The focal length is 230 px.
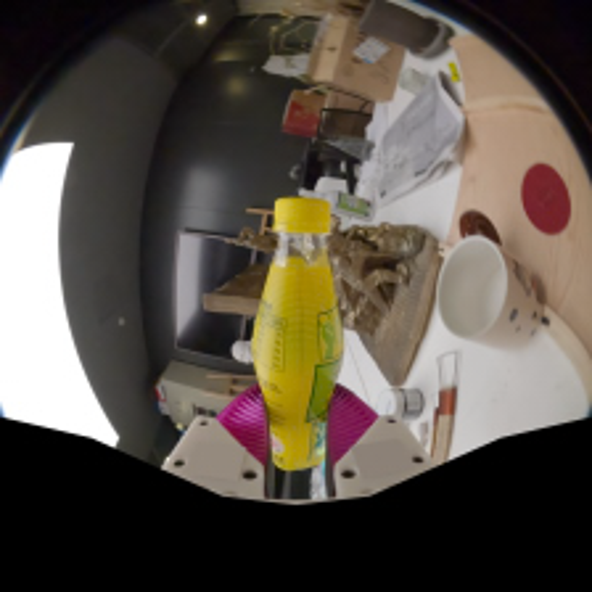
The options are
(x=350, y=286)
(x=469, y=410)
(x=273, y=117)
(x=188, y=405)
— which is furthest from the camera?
(x=188, y=405)

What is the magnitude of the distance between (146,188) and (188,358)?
7.491 ft

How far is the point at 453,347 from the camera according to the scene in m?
0.263

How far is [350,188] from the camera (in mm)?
1419

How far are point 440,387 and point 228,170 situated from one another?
244.4cm

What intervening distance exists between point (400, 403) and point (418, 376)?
0.069m

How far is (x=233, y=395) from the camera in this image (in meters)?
2.591

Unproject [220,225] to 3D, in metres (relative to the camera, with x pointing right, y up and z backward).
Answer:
(-0.793, 0.725, -2.259)

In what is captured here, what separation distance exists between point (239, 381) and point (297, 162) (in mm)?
2683

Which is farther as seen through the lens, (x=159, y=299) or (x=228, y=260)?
(x=159, y=299)

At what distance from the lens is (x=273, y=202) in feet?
7.156

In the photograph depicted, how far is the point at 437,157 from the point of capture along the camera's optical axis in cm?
30.4

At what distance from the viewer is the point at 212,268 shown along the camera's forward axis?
234.1 cm

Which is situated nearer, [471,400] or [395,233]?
[471,400]

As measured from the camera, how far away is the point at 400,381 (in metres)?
0.355

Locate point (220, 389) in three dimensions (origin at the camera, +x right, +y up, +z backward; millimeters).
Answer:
(-950, -1186, -2622)

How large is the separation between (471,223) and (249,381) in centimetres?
303.7

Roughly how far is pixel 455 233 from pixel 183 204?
2.546 m

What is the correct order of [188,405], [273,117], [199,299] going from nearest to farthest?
1. [273,117]
2. [199,299]
3. [188,405]

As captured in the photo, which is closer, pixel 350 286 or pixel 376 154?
pixel 350 286

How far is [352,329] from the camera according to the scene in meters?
0.469

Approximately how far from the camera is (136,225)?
211.7cm

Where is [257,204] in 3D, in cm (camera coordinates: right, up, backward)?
(-39.1, 91.2, -219.0)
